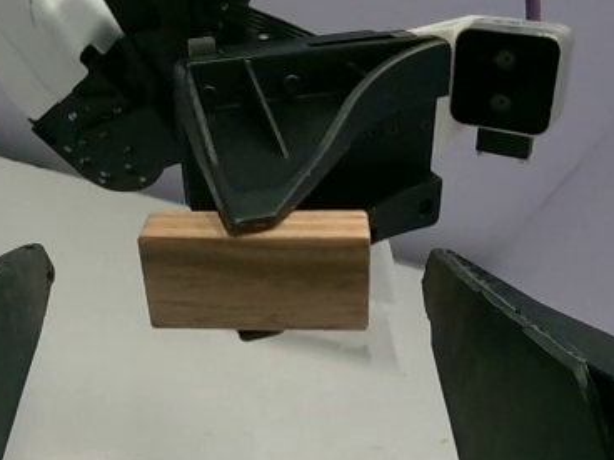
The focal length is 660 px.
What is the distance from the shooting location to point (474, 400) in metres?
0.12

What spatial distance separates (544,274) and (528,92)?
67.2 cm

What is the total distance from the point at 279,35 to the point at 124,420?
1.319ft

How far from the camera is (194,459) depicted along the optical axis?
57.9cm

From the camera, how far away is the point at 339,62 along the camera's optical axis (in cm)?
23.4

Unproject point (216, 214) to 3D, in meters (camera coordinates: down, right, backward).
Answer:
(-0.004, -0.025, -0.176)

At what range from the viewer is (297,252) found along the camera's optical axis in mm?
168

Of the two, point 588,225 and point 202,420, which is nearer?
point 202,420

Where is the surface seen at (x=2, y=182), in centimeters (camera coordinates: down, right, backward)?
(-5.2, -33.5, -69.5)

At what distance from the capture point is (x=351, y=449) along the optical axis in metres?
0.66

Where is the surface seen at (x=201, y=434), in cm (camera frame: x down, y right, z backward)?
(18.3, -9.6, -59.8)

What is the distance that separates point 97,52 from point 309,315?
7.71 inches

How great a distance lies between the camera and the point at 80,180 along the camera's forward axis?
75.1cm

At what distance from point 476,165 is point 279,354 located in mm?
373

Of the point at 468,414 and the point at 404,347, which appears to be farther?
the point at 404,347

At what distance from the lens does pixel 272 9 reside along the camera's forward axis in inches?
26.85

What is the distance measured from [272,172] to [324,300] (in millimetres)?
39

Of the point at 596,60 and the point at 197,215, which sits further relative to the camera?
the point at 596,60

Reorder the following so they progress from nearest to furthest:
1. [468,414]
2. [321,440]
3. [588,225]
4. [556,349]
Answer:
[556,349] → [468,414] → [321,440] → [588,225]

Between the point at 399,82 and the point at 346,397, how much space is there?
52.1 cm

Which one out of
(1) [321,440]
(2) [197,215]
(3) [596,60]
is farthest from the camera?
(3) [596,60]

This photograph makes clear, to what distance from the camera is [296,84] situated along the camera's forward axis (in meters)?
0.23

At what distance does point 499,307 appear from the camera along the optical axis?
0.11m
